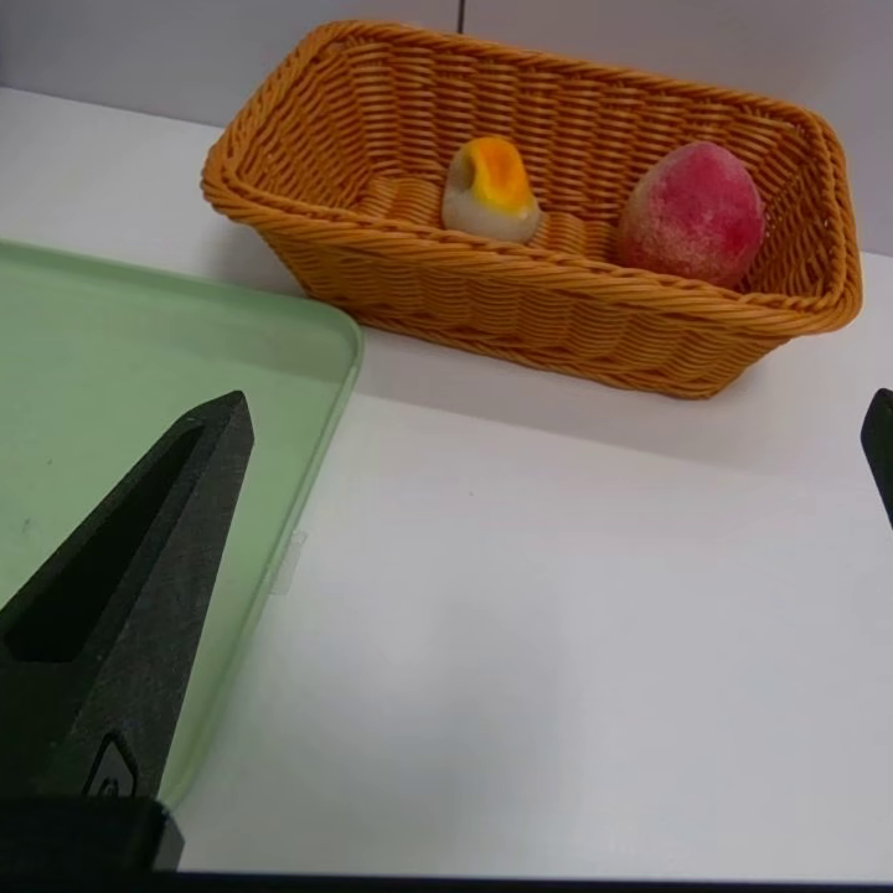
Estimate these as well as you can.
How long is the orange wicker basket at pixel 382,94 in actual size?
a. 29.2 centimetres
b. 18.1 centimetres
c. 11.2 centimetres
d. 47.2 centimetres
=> a
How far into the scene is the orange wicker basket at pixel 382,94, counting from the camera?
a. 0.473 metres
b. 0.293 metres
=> a
